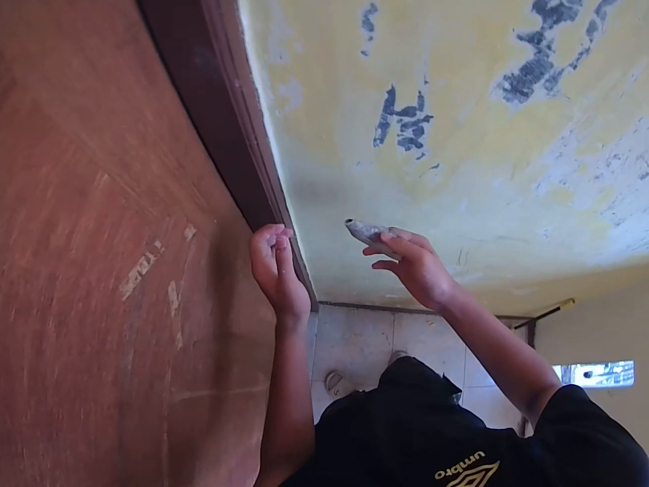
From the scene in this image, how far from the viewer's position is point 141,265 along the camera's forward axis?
0.259m

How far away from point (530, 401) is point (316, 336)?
1189 millimetres

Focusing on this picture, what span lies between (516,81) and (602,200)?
13.44 inches

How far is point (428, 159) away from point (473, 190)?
0.379 feet

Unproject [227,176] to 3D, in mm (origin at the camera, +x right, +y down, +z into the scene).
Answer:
(-145, -101, 436)

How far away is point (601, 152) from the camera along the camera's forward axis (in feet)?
0.951

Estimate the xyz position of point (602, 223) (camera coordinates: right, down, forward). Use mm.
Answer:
(571, -58, 440)

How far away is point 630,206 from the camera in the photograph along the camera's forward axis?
36.6 centimetres

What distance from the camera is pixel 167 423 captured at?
0.288 meters

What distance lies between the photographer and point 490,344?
0.369 meters

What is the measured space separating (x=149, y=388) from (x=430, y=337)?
140.7cm

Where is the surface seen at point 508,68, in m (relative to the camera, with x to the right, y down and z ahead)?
(0.187, -0.192, 0.241)

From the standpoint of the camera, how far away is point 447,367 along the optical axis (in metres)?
1.341

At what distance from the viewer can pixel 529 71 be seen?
0.769ft

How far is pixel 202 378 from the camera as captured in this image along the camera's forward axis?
396 mm

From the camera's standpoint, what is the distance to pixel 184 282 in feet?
1.137

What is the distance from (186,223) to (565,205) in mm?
613
